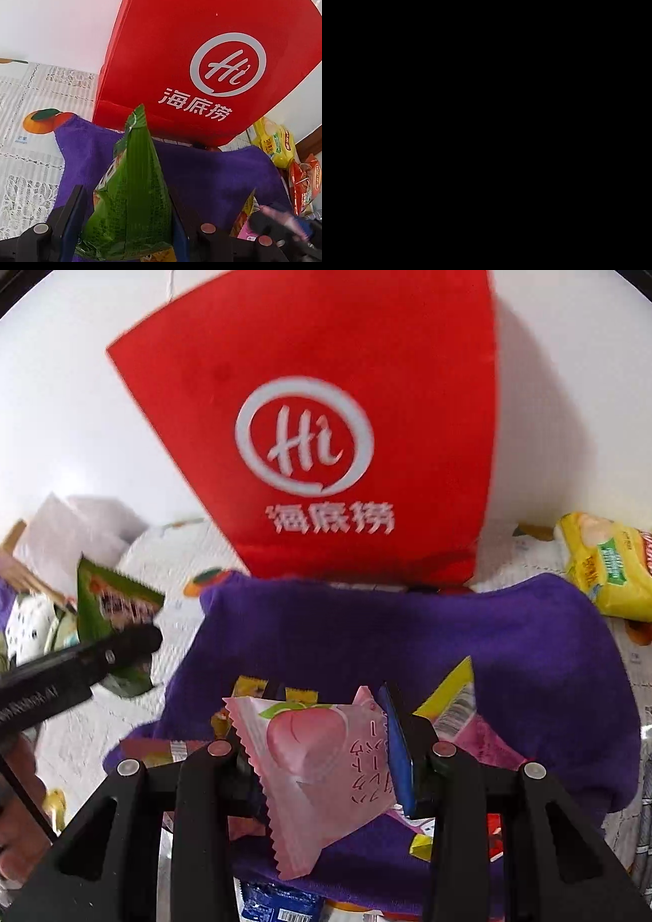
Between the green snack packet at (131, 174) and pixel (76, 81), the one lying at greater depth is pixel (76, 81).
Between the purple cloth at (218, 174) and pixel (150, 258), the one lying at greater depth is the purple cloth at (218, 174).
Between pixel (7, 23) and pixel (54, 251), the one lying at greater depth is pixel (7, 23).
